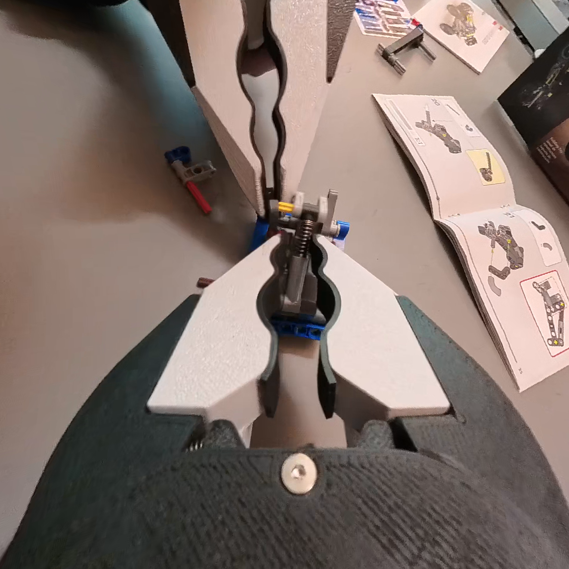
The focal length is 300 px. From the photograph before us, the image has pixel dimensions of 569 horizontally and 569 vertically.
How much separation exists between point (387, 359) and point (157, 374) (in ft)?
0.180

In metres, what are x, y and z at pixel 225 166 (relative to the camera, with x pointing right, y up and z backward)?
(-0.040, 0.081, -0.203)

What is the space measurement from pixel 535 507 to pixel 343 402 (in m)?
0.036

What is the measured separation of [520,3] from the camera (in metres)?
0.421

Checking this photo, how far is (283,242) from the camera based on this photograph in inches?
4.89

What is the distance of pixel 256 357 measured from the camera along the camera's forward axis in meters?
0.076

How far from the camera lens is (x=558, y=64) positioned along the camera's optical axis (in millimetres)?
253

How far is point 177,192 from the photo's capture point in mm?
188

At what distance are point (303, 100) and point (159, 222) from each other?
10.6 centimetres

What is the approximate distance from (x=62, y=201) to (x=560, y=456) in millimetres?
343

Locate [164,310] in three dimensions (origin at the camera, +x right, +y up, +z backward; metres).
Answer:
(-0.064, -0.013, -0.166)

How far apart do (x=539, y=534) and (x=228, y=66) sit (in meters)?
0.165

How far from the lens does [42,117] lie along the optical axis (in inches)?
7.13

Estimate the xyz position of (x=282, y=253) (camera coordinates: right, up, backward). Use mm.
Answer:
(-1, 13, -124)

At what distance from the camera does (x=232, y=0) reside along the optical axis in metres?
0.117

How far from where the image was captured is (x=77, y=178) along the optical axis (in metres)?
0.176

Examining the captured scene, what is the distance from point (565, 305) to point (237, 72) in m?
0.290

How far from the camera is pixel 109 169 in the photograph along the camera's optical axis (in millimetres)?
182
